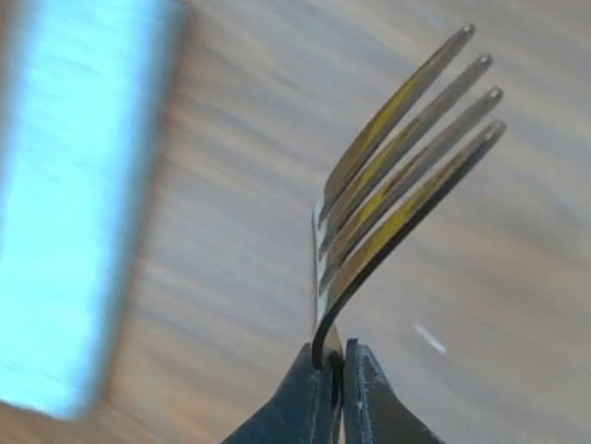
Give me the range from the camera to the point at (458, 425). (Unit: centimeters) 34.9 centimeters
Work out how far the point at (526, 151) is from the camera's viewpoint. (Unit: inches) 13.3 inches
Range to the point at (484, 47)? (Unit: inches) 13.6 inches
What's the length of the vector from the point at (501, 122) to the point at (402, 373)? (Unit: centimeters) 14.0 centimeters
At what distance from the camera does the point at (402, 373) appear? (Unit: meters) 0.359 meters
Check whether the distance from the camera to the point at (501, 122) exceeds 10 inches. Yes
